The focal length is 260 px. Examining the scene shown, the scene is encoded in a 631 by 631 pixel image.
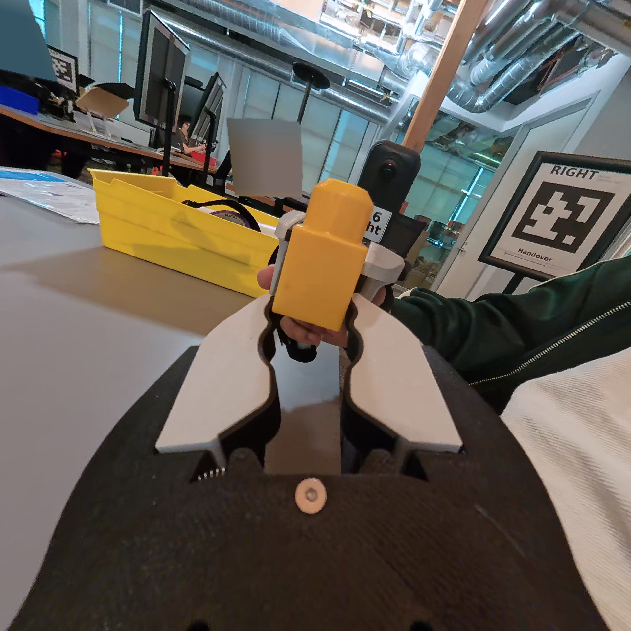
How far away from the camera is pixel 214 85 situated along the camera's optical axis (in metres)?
1.269

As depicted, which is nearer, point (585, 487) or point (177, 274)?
point (585, 487)

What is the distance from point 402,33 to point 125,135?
16.317 feet

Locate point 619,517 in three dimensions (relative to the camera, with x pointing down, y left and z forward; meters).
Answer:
(0.124, -0.186, 0.162)

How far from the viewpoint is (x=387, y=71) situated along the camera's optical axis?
13.118ft

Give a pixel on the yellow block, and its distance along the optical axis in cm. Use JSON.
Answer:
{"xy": [317, 273], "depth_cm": 10.9}

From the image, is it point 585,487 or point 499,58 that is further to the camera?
point 499,58

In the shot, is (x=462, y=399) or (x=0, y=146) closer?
(x=462, y=399)

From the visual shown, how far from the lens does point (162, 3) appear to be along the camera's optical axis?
4.948 metres

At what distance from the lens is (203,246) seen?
1.239 feet

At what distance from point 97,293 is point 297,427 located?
0.262 m

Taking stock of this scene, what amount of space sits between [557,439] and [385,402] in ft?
0.754

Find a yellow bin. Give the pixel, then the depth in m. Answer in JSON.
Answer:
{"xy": [164, 218], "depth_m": 0.362}

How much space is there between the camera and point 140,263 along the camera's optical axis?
38.8 centimetres

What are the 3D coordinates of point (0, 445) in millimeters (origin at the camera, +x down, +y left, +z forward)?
(70, 170, 143)

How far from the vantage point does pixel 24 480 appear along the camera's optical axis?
13.4cm

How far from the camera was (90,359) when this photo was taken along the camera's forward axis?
212mm

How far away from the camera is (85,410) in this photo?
175mm

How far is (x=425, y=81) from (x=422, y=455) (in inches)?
183.02
